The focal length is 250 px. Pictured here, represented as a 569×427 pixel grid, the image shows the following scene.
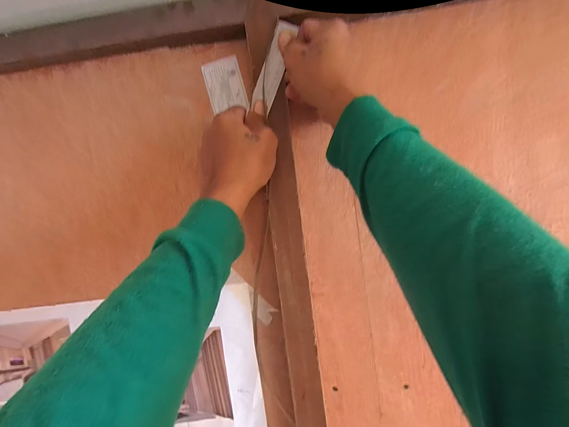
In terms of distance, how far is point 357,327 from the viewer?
0.353 m

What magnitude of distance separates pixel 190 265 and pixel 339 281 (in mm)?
227

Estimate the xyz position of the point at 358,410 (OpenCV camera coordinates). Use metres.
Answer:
(0.105, 0.277, 0.355)

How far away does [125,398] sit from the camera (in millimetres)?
139

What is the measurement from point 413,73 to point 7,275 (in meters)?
0.660

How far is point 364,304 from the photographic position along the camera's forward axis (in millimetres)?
350

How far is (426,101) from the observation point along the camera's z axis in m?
0.330

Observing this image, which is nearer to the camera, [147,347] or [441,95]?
[147,347]

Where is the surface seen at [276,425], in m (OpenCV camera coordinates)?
(-0.012, 0.310, 0.370)

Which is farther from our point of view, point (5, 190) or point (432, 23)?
point (5, 190)

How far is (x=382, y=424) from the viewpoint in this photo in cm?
35.7

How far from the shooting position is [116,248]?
1.220ft

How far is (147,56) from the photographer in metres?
0.342

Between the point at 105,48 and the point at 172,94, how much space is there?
3.59 inches

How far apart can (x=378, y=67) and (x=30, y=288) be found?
1.976 feet

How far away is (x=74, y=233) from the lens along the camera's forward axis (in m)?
0.377

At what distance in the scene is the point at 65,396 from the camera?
130mm

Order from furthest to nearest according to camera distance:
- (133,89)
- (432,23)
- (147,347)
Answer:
1. (133,89)
2. (432,23)
3. (147,347)

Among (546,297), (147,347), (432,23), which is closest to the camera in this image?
(546,297)

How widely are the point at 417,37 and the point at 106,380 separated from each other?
457 mm

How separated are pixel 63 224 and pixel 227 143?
12.06 inches

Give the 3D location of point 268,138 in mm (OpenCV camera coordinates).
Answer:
(-18, -83, 280)
